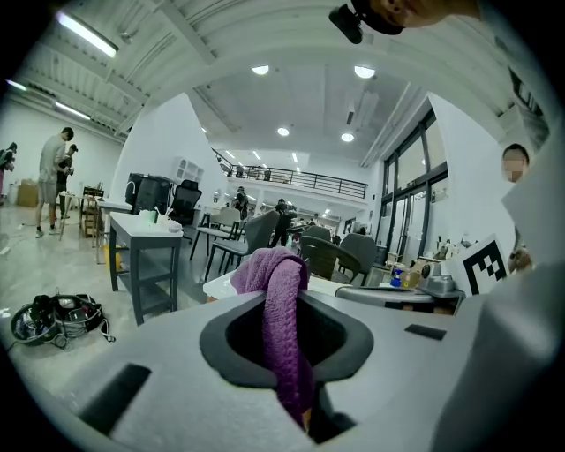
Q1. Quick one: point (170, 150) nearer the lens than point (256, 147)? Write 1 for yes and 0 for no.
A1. 1

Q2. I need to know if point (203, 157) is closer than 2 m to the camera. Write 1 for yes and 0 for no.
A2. 0

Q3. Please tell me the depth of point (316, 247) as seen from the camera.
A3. 0.88 m.

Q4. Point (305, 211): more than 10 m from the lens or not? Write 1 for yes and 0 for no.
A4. 0

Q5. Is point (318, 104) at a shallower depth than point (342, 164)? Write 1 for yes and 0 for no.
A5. 1

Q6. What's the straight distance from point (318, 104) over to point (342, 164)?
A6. 2.89 m.

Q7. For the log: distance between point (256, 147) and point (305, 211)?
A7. 4.20 m.

